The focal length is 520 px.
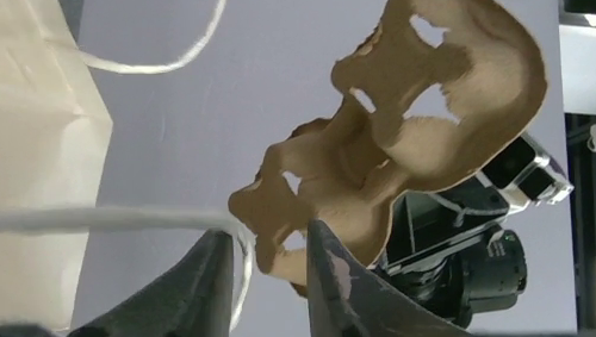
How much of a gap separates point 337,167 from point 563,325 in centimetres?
82.6

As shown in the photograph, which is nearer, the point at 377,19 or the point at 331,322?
the point at 331,322

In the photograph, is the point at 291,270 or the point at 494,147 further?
the point at 291,270

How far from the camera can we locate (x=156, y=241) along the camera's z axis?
902 millimetres

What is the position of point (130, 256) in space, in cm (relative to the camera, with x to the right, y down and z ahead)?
(-29.5, 15.5, 89.2)

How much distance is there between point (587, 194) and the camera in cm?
267.6

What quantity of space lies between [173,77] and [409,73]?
30.36 inches

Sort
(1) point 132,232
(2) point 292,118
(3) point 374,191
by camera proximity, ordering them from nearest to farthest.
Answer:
1. (3) point 374,191
2. (1) point 132,232
3. (2) point 292,118

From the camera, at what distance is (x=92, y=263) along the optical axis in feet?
2.90

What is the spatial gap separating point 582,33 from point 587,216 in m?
1.20

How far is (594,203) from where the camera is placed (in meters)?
2.67

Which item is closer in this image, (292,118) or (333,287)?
(333,287)

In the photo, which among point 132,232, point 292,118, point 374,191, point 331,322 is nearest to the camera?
point 331,322

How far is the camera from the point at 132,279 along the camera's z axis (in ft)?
2.90

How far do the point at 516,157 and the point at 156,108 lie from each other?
69.6 cm

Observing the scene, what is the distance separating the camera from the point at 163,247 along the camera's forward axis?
90.1cm

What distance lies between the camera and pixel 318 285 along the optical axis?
0.10 metres

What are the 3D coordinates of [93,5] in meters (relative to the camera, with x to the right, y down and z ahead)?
(-0.392, -0.312, 0.960)

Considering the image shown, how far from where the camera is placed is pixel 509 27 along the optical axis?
0.26 m

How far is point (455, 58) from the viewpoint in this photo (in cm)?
23.5

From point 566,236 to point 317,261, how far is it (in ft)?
3.26

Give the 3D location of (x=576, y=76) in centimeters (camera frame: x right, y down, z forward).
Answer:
(112.6, -37.4, 213.1)

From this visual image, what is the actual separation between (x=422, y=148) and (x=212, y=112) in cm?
73.3
